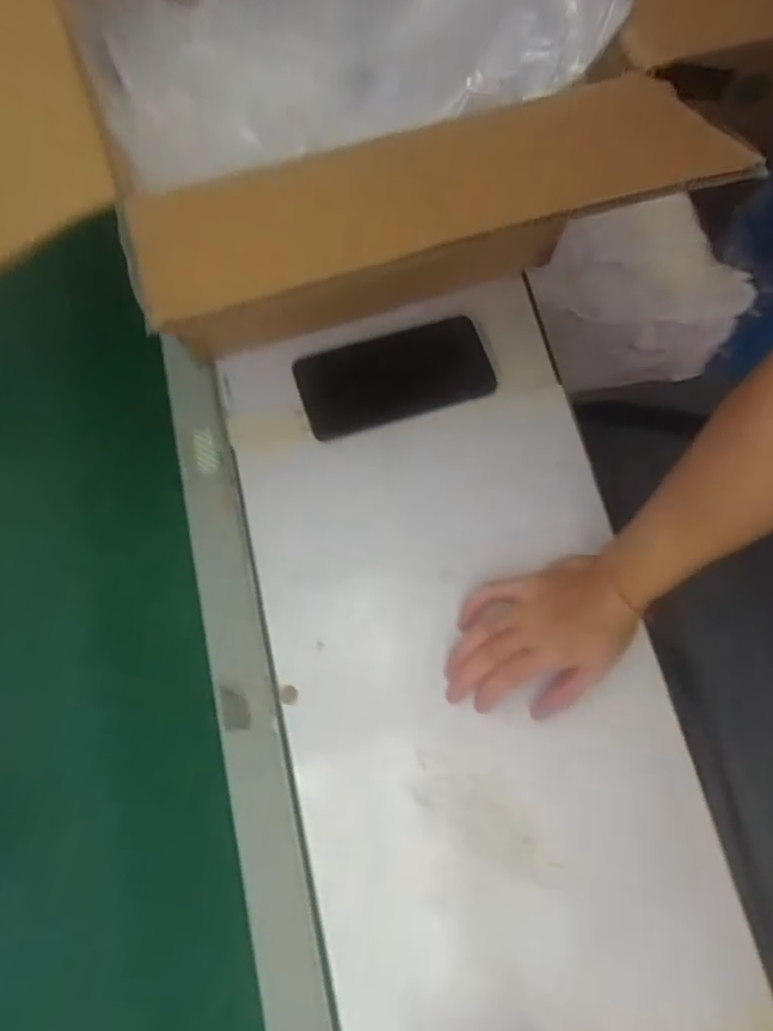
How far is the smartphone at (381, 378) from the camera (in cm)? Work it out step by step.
Opposite edges: (302, 403), (486, 351)
Real span across the view ≈ 16.4 cm
Span in pixels = √((486 - 302)² + (403 - 351)²) = 191 px
Focal length ≈ 680 px
Distance = focal length × real span / span in pixels = 680 × 16.4 / 191 = 58.4 cm
